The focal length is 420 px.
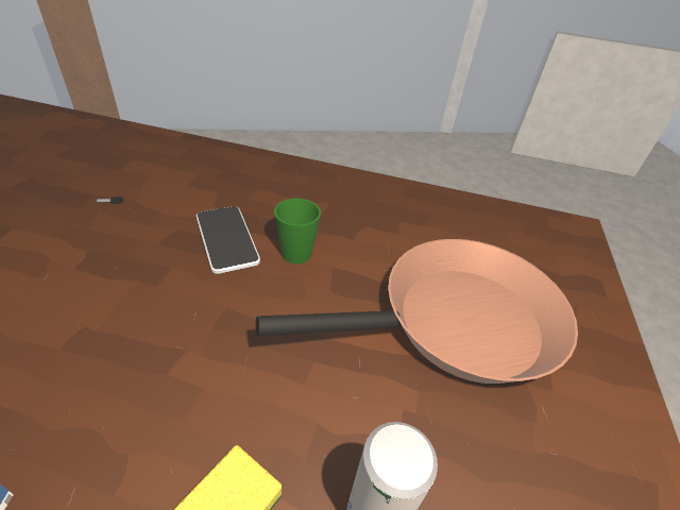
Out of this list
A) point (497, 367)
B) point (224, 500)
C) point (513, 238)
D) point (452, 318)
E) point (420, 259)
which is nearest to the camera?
point (224, 500)

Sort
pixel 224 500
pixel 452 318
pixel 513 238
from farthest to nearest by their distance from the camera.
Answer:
pixel 513 238 > pixel 452 318 > pixel 224 500

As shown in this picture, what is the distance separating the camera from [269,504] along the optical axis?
1.206ft

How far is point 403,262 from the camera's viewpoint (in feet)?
1.935

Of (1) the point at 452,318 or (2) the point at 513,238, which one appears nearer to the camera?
(1) the point at 452,318

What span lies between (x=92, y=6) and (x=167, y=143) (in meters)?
1.826

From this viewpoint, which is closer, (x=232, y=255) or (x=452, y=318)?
(x=452, y=318)

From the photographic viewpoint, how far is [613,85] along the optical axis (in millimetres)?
2334

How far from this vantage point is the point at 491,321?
0.569 metres

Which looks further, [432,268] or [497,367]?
[432,268]

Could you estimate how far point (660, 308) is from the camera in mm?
1764

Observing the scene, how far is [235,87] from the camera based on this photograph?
96.92 inches

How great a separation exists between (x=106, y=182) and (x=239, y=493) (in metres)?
0.597

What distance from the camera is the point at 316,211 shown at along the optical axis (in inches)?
23.86

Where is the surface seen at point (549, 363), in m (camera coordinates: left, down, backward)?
(-0.247, 0.128, -0.494)

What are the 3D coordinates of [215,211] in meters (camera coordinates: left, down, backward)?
(0.205, -0.071, -0.689)

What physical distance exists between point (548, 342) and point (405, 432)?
319mm

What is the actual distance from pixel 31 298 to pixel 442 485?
0.539 m

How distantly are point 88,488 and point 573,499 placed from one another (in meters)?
0.459

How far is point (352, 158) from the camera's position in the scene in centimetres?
248.6

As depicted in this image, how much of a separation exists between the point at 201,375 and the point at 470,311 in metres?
0.357

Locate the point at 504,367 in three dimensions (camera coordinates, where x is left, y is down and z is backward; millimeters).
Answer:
(-202, 138, -516)

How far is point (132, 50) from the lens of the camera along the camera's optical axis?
225.0 centimetres
